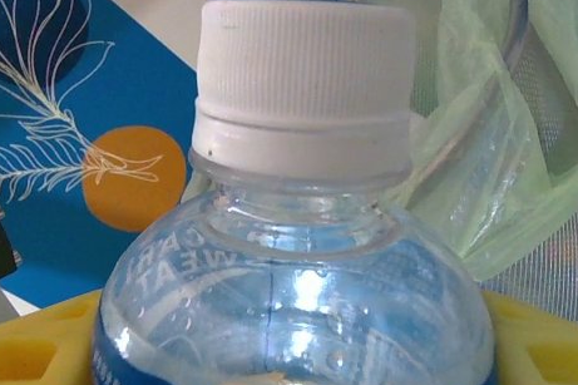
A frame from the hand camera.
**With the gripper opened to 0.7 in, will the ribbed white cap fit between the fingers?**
no

